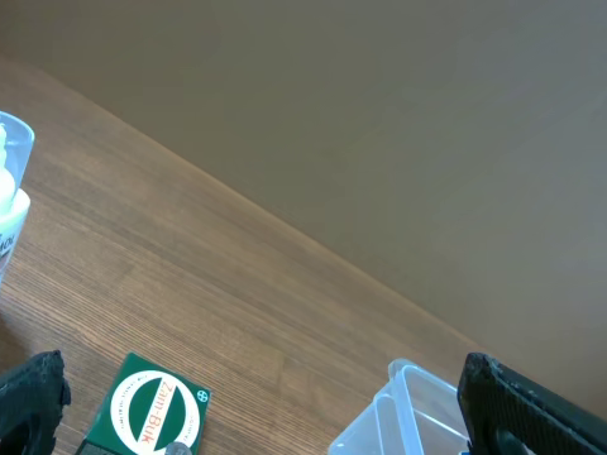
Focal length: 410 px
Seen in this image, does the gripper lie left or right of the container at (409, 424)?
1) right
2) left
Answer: 2)
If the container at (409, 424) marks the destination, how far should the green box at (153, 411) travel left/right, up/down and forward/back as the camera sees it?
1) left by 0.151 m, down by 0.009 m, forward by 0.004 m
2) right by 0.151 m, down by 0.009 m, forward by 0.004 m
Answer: 2)
